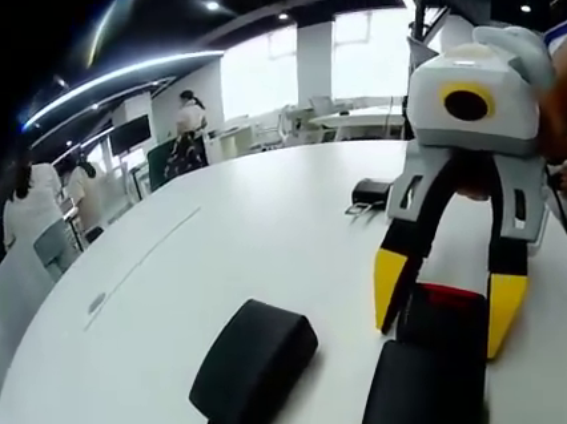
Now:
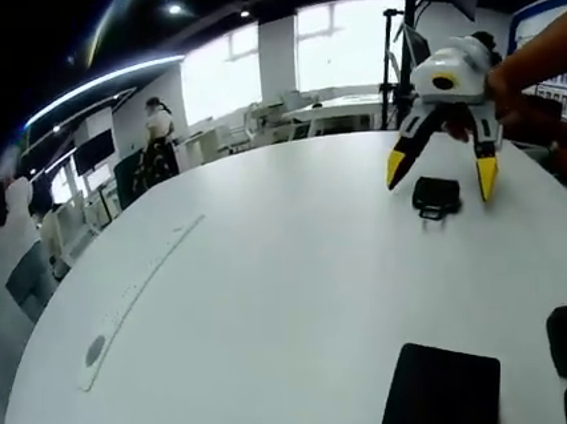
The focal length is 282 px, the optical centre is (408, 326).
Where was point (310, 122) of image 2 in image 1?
[337, 129]
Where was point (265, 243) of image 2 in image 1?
[234, 231]
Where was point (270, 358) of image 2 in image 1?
[199, 310]
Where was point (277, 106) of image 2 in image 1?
[310, 111]
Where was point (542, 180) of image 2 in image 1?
hidden
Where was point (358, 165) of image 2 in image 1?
[339, 169]
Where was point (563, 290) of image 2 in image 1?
[469, 277]
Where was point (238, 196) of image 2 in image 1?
[235, 191]
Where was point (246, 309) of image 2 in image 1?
[200, 277]
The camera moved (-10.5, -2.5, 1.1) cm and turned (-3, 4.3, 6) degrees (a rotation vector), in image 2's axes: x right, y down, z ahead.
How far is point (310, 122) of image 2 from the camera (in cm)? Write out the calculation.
Same point in image 1: (337, 129)
Lens distortion: too large to triangulate
Depth by eye ~ 167.0 cm
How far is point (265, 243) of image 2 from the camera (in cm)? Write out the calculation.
Same point in image 1: (234, 231)
Lens distortion: too large to triangulate
Depth by eye ~ 25.6 cm
